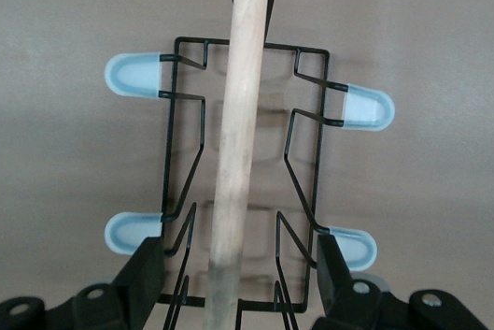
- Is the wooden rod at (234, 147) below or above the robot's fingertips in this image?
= above
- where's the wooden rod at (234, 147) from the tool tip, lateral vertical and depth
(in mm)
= left by 1, then up by 51, then back by 19
